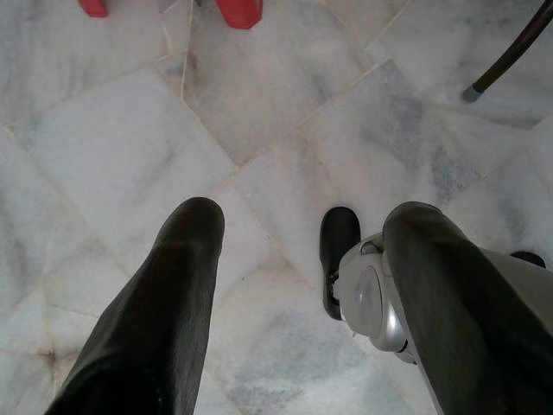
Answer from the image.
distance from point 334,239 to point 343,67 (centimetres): 31
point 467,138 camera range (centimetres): 62
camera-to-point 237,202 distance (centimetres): 64
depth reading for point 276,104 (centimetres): 64
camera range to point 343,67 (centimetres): 63
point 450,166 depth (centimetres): 62
